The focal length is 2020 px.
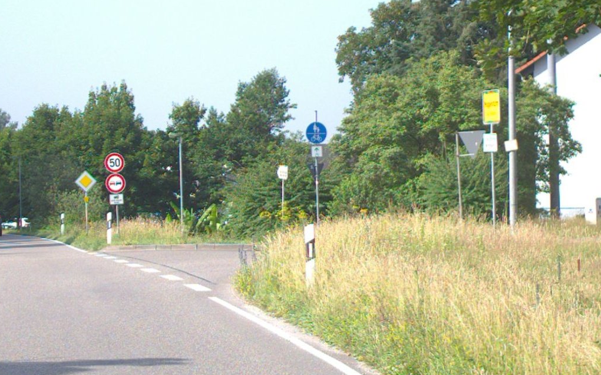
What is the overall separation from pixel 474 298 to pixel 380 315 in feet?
14.6

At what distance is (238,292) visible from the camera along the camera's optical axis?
2625 centimetres

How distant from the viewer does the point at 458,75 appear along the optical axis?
6319 centimetres

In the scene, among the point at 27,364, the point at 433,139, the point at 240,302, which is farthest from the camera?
the point at 433,139

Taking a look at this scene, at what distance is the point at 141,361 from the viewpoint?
1634cm

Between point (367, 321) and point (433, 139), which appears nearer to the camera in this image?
point (367, 321)

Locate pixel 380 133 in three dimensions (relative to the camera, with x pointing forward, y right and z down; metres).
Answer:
(66.01, 2.62, -1.73)

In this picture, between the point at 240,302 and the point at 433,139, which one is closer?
the point at 240,302

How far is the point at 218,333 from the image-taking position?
19.7 m

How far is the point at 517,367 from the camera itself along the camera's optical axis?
1330cm

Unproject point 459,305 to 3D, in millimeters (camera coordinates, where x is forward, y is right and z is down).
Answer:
(15502, 1222, 901)

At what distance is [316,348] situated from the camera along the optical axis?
1783 cm

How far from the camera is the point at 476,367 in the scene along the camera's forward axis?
1380cm

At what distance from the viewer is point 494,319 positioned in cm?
1472

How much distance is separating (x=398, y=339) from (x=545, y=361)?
13.2ft

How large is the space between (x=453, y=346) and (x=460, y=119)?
156 feet

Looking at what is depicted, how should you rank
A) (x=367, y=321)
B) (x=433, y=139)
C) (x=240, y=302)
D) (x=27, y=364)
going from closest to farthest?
(x=27, y=364) → (x=367, y=321) → (x=240, y=302) → (x=433, y=139)

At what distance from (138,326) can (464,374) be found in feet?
22.3

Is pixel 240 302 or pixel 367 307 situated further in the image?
pixel 240 302

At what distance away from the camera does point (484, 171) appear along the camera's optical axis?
197 ft

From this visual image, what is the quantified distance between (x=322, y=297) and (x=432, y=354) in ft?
23.4

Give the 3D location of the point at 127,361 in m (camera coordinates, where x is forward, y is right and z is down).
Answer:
(16.30, -1.40, 1.40)

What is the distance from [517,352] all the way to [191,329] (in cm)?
675
